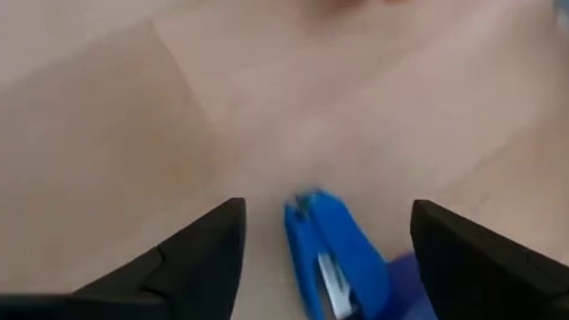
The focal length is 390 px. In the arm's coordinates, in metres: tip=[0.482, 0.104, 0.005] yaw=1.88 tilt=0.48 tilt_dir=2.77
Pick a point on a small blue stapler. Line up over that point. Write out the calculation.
Small blue stapler: pixel (329, 262)
Where the gripper would land: (336, 218)
Offset right in the picture ≈ -0.002 m
Offset up in the picture ≈ -0.012 m
Picture right, in the arm's axes = (cos(yaw), sin(yaw)) = (cos(1.88), sin(1.88)) = (-0.304, 0.953)
Picture up, in the arm's axes = (-sin(yaw), cos(yaw)) = (-0.953, -0.304)
Move = offset right × picture right + offset up × picture up = -0.002 × (-0.304, 0.953) + (-0.012) × (-0.953, -0.304) = (0.012, 0.002) m
Goal = tip + move = (0.482, 0.104) + (0.012, 0.002) = (0.494, 0.106) m
Distance to move = √(0.012² + 0.002²) = 0.012 m
Lined up to begin with (within 0.02 m)? 0.012 < 0.02, so yes
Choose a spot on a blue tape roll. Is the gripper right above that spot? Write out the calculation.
Blue tape roll: pixel (405, 318)
Where the gripper would land: (336, 218)
Offset right in the picture ≈ 0.018 m
Offset up in the picture ≈ -0.027 m
Picture right, in the arm's axes = (cos(yaw), sin(yaw)) = (cos(1.88), sin(1.88)) = (-0.304, 0.953)
Picture up, in the arm's axes = (-sin(yaw), cos(yaw)) = (-0.953, -0.304)
Move = offset right × picture right + offset up × picture up = 0.018 × (-0.304, 0.953) + (-0.027) × (-0.953, -0.304) = (0.020, 0.025) m
Goal = tip + move = (0.482, 0.104) + (0.020, 0.025) = (0.502, 0.129) m
Distance to move = √(0.020² + 0.025²) = 0.032 m
Lined up (within 0.02 m)? 0.032 ≥ 0.02, so no
